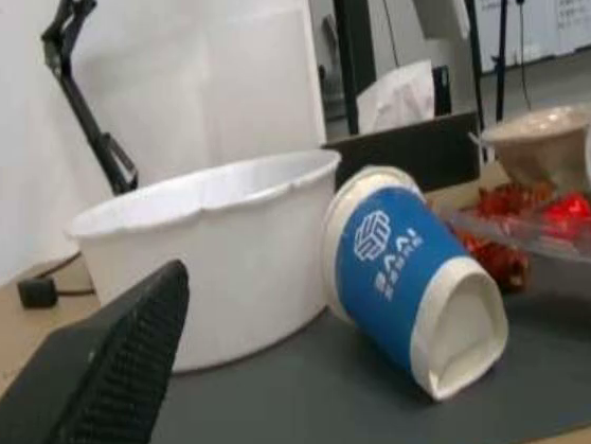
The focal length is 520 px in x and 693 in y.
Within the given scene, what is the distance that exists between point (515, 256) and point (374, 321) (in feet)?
0.44

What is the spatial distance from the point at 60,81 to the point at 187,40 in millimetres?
181

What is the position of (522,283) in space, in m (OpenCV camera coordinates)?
(0.172, 0.035, 0.373)

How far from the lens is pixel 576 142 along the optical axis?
47.6 cm

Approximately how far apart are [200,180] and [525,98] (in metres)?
2.69

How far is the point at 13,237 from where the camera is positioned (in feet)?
2.87

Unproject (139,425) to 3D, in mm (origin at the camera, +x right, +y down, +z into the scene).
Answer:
(-27, 27, 94)

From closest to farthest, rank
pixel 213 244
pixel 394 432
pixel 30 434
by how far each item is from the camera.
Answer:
pixel 30 434 < pixel 394 432 < pixel 213 244

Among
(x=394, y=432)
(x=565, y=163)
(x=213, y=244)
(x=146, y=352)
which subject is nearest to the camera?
(x=146, y=352)

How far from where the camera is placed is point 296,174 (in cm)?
52.0

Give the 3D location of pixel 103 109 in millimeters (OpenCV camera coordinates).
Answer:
(-291, -129, 829)

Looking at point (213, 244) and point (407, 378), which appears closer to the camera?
point (407, 378)

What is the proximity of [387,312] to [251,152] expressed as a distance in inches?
21.00

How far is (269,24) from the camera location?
0.76 metres

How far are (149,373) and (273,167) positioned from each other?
44.4 centimetres

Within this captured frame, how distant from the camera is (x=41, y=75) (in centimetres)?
83.4

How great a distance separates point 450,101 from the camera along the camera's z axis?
106.45 inches

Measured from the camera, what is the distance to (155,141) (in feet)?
2.74

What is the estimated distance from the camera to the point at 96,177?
86.1 centimetres

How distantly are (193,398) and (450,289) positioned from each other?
0.589 ft

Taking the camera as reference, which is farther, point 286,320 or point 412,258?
point 286,320

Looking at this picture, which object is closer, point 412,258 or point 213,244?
point 412,258

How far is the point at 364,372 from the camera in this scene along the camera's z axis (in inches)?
12.58
